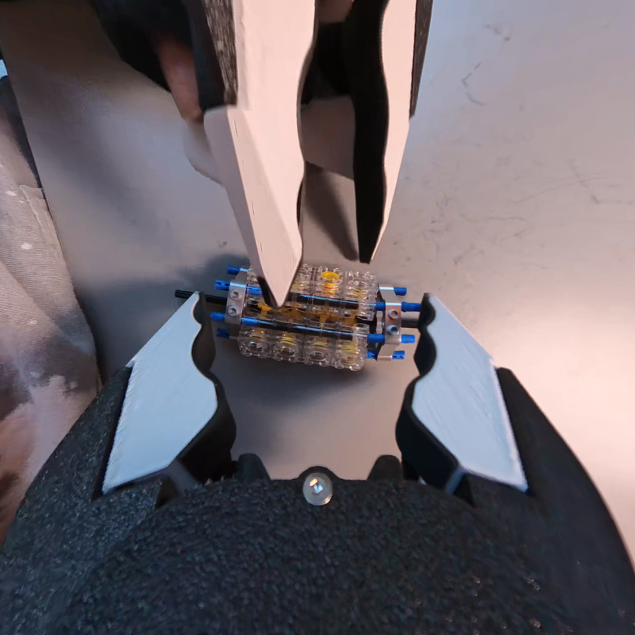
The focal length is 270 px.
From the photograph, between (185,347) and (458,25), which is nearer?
(185,347)

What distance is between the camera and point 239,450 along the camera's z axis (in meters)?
0.16

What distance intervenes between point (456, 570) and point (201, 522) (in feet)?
0.14

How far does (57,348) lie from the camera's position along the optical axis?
129 millimetres

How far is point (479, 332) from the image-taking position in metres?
0.16

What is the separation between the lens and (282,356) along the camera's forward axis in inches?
5.31

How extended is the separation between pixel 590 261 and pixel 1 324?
0.30 metres

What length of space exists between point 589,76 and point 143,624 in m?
0.28

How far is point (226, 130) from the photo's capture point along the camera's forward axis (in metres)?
0.07

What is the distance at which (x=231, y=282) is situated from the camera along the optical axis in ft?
0.44

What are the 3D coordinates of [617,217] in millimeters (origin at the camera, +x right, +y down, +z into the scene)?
(177, -59, 157)

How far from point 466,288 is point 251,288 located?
0.405 feet

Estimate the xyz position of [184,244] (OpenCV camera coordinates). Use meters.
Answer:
(-0.078, -0.042, 0.156)

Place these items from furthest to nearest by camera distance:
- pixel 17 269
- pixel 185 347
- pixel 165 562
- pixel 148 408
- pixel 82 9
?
pixel 82 9 → pixel 17 269 → pixel 185 347 → pixel 148 408 → pixel 165 562

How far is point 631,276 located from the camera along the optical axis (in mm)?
158

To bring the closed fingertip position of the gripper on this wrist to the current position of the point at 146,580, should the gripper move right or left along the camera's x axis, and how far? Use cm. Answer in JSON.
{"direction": "left", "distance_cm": 2.6}

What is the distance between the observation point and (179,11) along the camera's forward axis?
0.231 feet

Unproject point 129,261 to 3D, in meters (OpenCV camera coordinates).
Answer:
(-0.110, -0.033, 0.156)

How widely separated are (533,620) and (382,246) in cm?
14.6

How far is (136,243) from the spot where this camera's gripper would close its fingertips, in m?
0.11

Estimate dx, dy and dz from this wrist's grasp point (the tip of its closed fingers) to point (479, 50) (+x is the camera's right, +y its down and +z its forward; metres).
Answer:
(0.094, -0.141, 0.002)

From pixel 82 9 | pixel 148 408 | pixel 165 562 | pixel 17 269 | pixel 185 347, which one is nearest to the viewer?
pixel 165 562

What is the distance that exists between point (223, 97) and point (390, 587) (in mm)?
100

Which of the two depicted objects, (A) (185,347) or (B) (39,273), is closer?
(A) (185,347)

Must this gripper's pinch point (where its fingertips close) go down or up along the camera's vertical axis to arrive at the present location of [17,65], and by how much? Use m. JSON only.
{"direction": "up", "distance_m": 0.129}

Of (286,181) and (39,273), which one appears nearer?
(286,181)

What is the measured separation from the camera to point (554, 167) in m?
0.16
